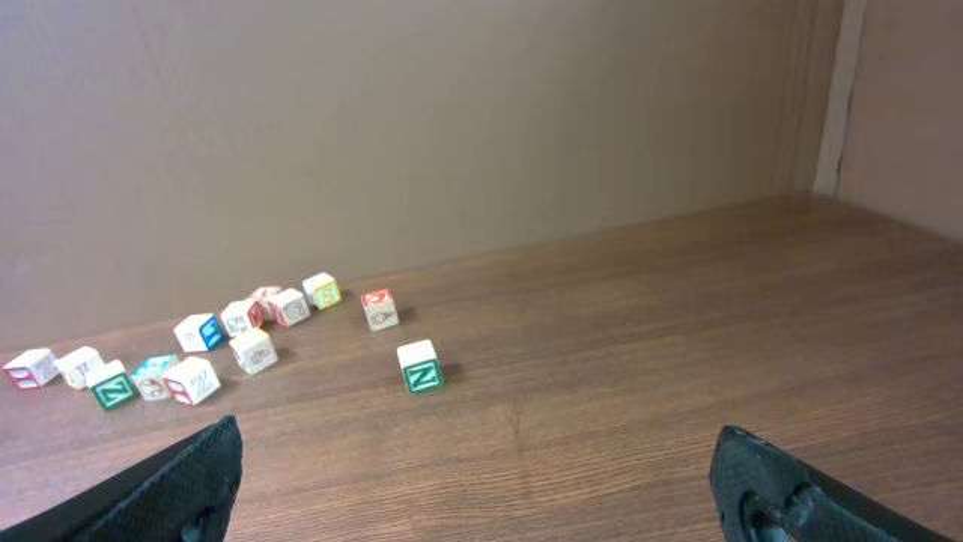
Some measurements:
Q: Which is horizontally closer to the left edge of the image, the animal cube at x=416, y=354 or the green-faced cube at x=109, y=381? Format: JSON
A: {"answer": "the green-faced cube"}
Q: Which of the green-faced cube at x=109, y=381 or the animal cube at x=416, y=354 would a right-to-left scan of the image pass over second? Format: JSON
A: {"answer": "the green-faced cube"}
